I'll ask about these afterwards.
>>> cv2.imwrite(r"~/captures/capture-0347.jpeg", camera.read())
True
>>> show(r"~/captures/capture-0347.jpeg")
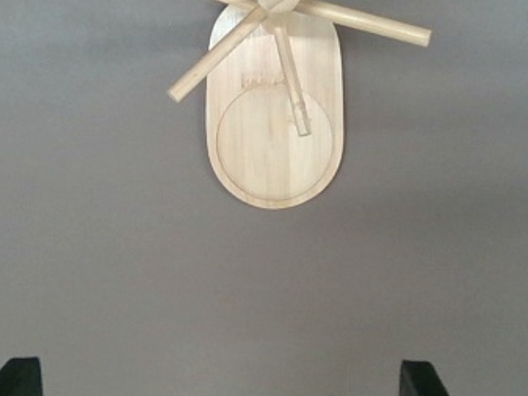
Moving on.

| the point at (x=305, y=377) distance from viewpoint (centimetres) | 68.3 |
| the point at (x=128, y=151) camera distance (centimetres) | 62.9 |
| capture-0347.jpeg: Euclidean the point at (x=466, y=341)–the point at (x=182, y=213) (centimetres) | 33.9 |
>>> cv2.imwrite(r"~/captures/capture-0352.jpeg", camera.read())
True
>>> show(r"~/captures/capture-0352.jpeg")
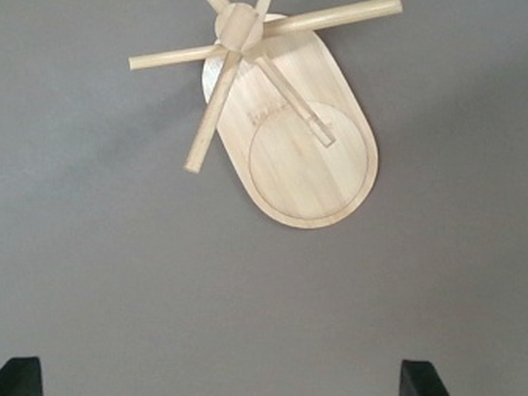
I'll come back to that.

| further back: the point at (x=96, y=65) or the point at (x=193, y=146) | point at (x=96, y=65) |
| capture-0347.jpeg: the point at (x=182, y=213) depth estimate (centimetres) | 64.3 |
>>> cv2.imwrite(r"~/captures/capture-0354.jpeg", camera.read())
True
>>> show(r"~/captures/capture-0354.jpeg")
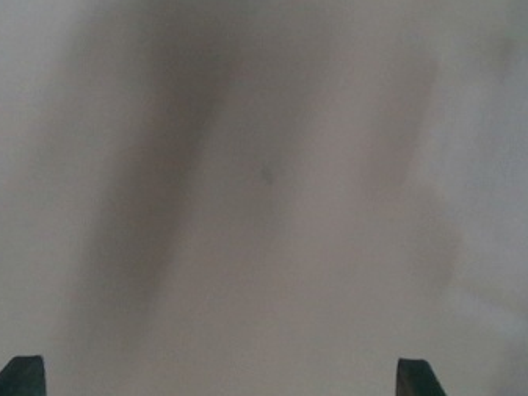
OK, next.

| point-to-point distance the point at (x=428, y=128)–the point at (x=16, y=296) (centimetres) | 51.0 |
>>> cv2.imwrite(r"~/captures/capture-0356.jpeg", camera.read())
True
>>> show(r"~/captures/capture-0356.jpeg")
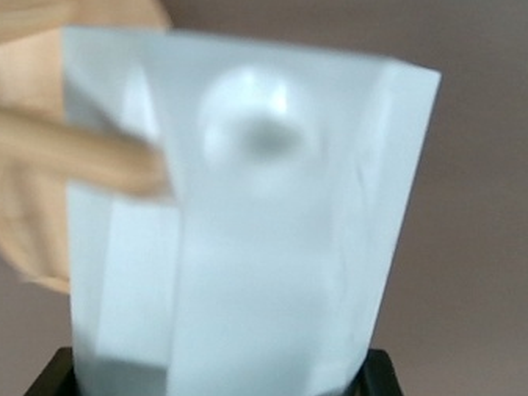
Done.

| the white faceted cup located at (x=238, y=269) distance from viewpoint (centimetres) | 12.1 |
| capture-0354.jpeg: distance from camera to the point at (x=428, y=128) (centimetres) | 76.0 |
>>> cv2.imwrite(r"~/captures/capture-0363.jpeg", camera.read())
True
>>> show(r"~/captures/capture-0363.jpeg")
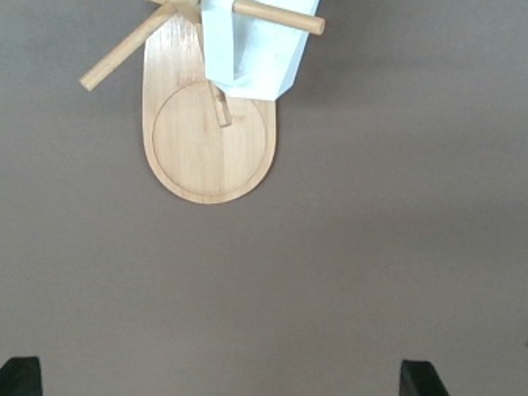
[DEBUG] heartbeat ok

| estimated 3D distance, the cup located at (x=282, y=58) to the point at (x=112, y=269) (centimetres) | 35.6 |
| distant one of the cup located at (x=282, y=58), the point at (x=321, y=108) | point at (x=321, y=108) |
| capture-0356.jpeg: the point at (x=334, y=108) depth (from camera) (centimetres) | 11.1 |
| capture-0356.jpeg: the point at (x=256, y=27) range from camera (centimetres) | 37.1 |
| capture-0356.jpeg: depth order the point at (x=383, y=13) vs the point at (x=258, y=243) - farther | point at (x=383, y=13) |
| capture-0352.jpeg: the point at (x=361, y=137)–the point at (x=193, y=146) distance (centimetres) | 27.5 |
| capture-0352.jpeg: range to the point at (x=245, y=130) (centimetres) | 60.3 |
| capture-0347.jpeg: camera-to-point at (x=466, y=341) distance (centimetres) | 67.2 |
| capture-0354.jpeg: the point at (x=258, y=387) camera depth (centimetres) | 65.7 |
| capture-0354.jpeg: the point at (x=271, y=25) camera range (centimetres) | 67.3 |
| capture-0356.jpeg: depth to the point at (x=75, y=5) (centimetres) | 35.0 |
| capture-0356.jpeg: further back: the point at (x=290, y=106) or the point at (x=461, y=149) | point at (x=461, y=149) |
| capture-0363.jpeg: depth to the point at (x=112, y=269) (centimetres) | 66.9 |
